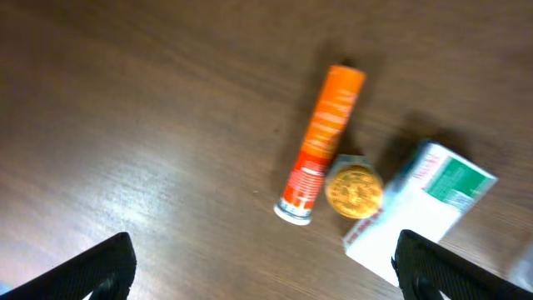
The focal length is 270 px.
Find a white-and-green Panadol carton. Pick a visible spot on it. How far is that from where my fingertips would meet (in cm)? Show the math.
Where the fingertips would meet: at (265, 246), depth: about 9.5 cm
White-and-green Panadol carton: at (441, 183), depth: about 20.7 cm
Ahead = object depth - fingertip depth = 20.7 - 9.5 = 11.2 cm
Right of the fingertips: about 13.5 cm
Down from the fingertips: about -0.8 cm
Total distance = sqrt(ahead^2 + right^2 + down^2) = sqrt(11.2^2 + 13.5^2 + (-0.8)^2) = 17.6 cm
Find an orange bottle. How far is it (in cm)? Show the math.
Location: (345, 79)
Edge pixels: (289, 221), (348, 67)
Size in the image = sqrt((348 - 289)^2 + (221 - 67)^2) = 165 px
Real size: about 13.6 cm
Depth = focal length * real size / size in the image = 270 * 13.6 / 165 = 22.3 cm
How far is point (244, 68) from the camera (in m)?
0.25
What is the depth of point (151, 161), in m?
0.30
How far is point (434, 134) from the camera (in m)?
0.23
